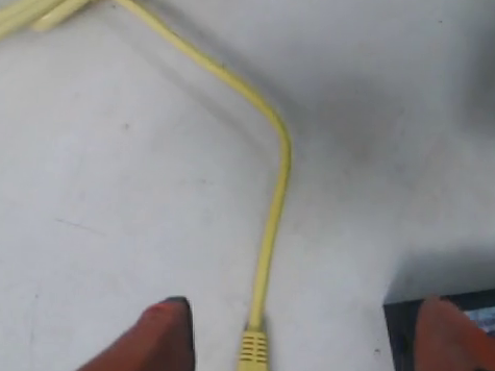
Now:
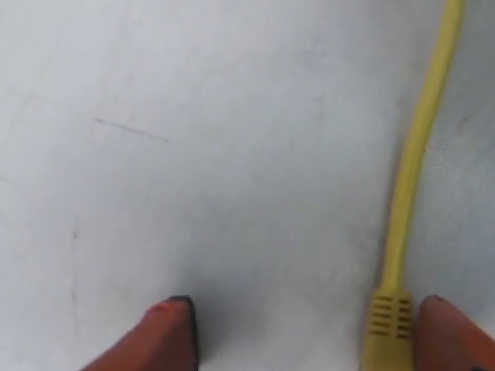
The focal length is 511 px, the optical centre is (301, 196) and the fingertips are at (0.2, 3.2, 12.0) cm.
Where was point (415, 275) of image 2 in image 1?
[267, 324]
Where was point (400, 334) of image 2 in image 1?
[259, 359]
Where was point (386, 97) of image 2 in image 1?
[249, 210]
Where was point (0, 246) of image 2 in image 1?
out of view
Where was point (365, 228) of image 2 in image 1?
[234, 295]
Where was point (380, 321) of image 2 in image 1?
[246, 352]
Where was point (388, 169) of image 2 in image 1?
[250, 256]
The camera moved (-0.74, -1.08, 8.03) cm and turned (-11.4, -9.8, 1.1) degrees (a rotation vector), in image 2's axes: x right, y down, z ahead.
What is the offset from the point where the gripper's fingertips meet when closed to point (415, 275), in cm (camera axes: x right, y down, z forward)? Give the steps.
Match in image 1: (267, 324)
Lens distortion: small
Corrected for the turn = (267, 324) rotated by (11.4, 9.8, -1.1) degrees = (356, 220)
Shift in x = 356 - 415 = -59 px
Pixels from centre = 356 - 301 = 55 px
Depth = (focal length * move right - pixels from centre * move ahead) / shift = (511 * (-0.74) - 55 * 8.03) / (-59) = (-378.14 - 441.65) / (-59) = -819.79 / (-59) = 13.9 cm
Right of the camera = (x - centre x) * depth / focal length = (415 - 301) * 13.9 / 511 = 3.1 cm
Down from the camera = (y - centre y) * depth / focal length = (275 - 196) * 13.9 / 511 = 2.1 cm
Offset = (right, down, depth) - fingertips = (3.1, 2.1, 13.9) - (0.2, 3.2, 12.0) = (2.9, -1.1, 1.9) cm
Would closing now pinch that exact spot? no
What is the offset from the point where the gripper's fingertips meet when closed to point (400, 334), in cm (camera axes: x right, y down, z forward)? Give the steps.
Match in image 1: (259, 359)
Lens distortion: small
Corrected for the turn = (259, 359) rotated by (11.4, 9.8, -1.1) degrees = (349, 252)
Shift in y = 252 - 334 = -82 px
Pixels from centre = 252 - 196 = 56 px
Depth = (focal length * move down - pixels from centre * move ahead) / shift = (511 * (-1.08) - 56 * 8.03) / (-82) = (-551.88 - 449.68) / (-82) = -1001.56 / (-82) = 12.2 cm
Right of the camera = (x - centre x) * depth / focal length = (400 - 301) * 12.2 / 511 = 2.4 cm
Down from the camera = (y - centre y) * depth / focal length = (334 - 196) * 12.2 / 511 = 3.3 cm
Offset = (right, down, depth) - fingertips = (2.4, 3.3, 12.2) - (0.2, 3.2, 12.0) = (2.2, 0.1, 0.2) cm
Would closing now pinch that exact spot? maybe
